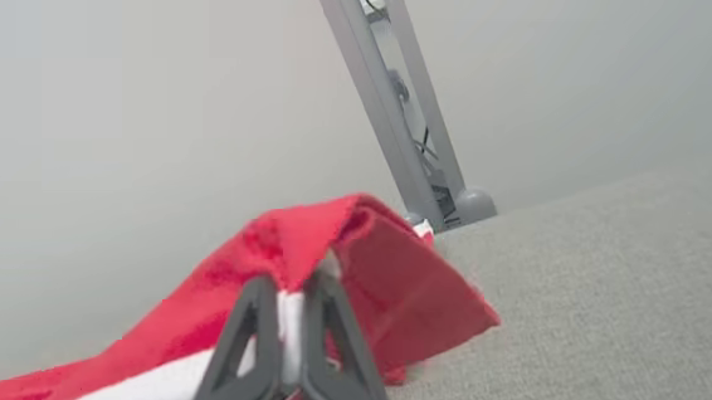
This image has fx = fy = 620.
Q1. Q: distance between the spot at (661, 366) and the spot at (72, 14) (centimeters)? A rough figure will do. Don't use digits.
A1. Forty-nine centimetres

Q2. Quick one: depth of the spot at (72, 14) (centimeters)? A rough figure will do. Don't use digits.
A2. Fifty centimetres

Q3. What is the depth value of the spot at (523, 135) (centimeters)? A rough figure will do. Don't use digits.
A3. Fifty-three centimetres

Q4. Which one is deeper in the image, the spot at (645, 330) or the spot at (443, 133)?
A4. The spot at (443, 133)

